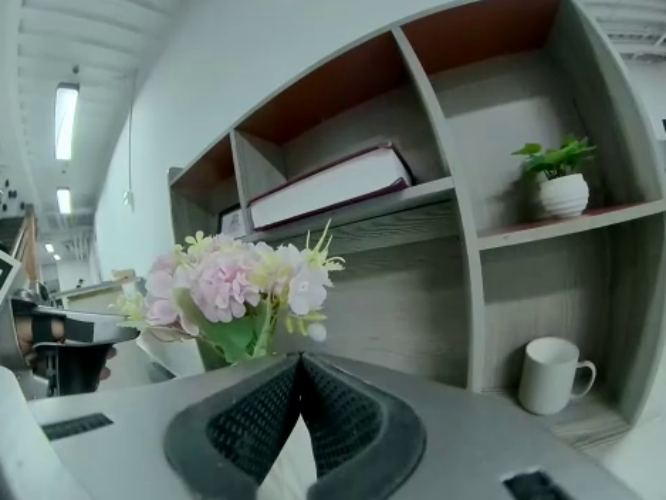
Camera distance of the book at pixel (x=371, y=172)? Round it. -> 21 cm
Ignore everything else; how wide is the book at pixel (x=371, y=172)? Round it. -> 5 cm
